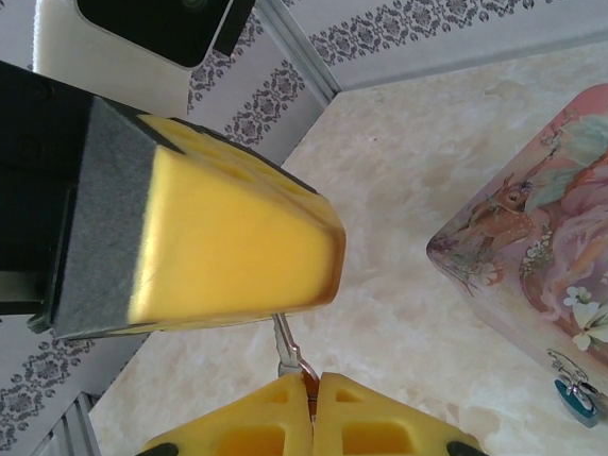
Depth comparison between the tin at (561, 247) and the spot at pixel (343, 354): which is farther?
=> The spot at pixel (343, 354)
